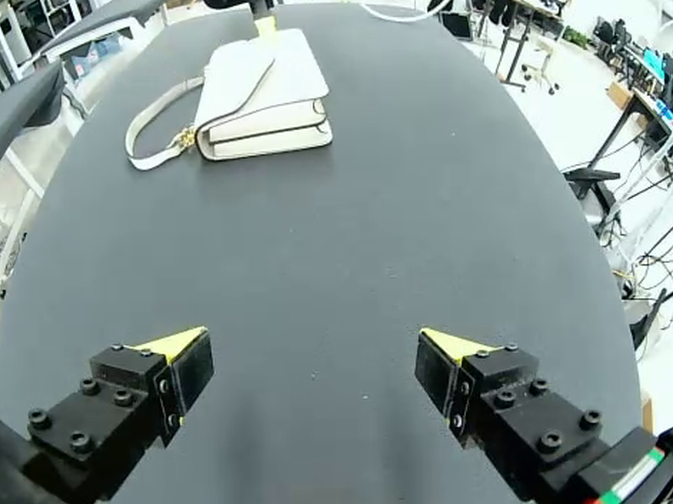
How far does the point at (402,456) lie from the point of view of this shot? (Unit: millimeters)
172 mm
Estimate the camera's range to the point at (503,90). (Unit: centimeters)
40.0 cm
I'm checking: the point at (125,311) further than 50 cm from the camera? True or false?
False
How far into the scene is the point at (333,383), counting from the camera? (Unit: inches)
7.7 in
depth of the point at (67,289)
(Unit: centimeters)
20.9 cm
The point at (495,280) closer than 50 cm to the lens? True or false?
True
